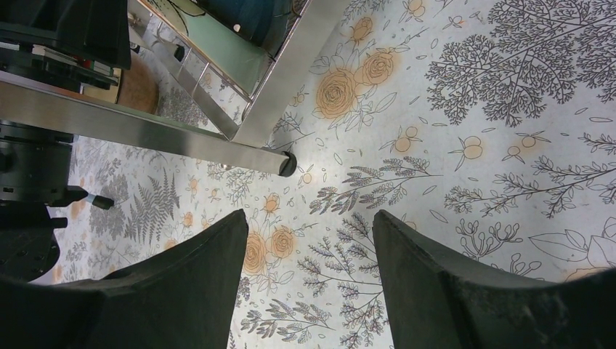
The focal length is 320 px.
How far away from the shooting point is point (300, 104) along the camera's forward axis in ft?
0.960

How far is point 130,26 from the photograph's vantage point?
14.37 inches

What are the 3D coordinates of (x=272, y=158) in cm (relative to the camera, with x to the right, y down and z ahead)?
(-3.3, -1.6, 27.0)

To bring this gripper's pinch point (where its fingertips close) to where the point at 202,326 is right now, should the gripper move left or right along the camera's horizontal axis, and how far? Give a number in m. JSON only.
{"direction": "left", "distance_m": 0.030}

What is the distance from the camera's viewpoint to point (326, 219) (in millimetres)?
263

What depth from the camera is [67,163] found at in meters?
0.274

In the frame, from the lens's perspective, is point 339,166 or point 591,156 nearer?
point 591,156

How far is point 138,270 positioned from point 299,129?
22.4cm

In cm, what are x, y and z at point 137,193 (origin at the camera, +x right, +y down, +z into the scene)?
(-25.8, 2.3, 46.4)

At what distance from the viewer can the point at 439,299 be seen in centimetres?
7.2

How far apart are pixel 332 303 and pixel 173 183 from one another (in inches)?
10.60

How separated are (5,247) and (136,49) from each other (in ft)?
1.208

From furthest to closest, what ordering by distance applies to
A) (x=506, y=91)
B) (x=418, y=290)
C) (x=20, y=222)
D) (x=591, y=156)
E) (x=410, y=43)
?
1. (x=20, y=222)
2. (x=410, y=43)
3. (x=506, y=91)
4. (x=591, y=156)
5. (x=418, y=290)

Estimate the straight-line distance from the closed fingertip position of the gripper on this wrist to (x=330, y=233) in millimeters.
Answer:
115

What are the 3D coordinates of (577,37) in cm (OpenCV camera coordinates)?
(15.0, -7.9, 17.6)

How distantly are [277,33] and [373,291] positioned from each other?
0.202 metres

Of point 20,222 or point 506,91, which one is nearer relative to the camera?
point 506,91

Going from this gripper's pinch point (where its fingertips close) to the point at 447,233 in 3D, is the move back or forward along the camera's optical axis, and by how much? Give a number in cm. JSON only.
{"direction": "forward", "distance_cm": 5.7}

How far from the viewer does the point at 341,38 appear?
0.272 metres

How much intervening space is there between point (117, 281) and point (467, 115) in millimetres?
210

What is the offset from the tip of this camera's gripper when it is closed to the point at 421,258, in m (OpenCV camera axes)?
(0.032, 0.004, -0.062)

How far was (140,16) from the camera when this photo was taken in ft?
1.243

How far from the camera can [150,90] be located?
1.401 ft

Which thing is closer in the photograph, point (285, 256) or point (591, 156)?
point (591, 156)

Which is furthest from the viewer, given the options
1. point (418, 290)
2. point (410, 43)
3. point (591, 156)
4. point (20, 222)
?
point (20, 222)

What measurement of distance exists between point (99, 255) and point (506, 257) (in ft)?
1.934

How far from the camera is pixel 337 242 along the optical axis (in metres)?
0.255
